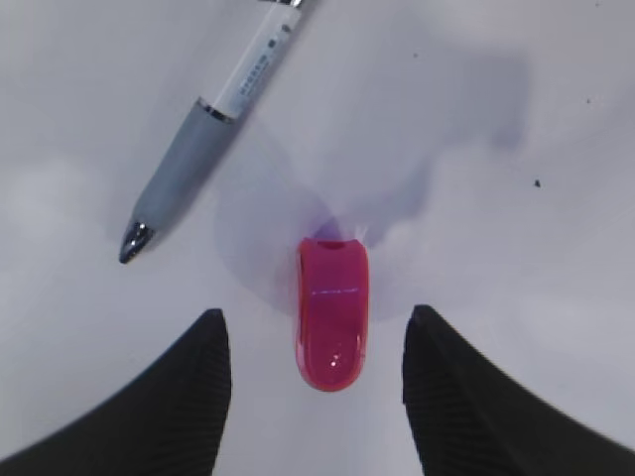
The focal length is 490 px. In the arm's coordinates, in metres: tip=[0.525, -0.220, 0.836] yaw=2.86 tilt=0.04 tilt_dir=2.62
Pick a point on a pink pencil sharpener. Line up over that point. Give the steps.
Pink pencil sharpener: pixel (332, 311)
Going straight down, the gripper lands at: (312, 296)
Offset right in the picture ≈ 0.005 m
Offset up in the picture ≈ -0.004 m
Picture right, in the arm's axes = (cos(yaw), sin(yaw)) = (cos(2.86), sin(2.86)) = (-0.961, 0.278)
Picture up, in the arm's axes = (-sin(yaw), cos(yaw)) = (-0.278, -0.961)
Move = offset right × picture right + offset up × picture up = 0.005 × (-0.961, 0.278) + (-0.004) × (-0.278, -0.961) = (-0.004, 0.005) m
Goal = tip + move = (0.525, -0.220) + (-0.004, 0.005) = (0.521, -0.215) m
Length of the move = √((-0.004)² + 0.005²) = 0.006 m
Lined up before moving (within 0.02 m)? 0.006 < 0.02, so yes
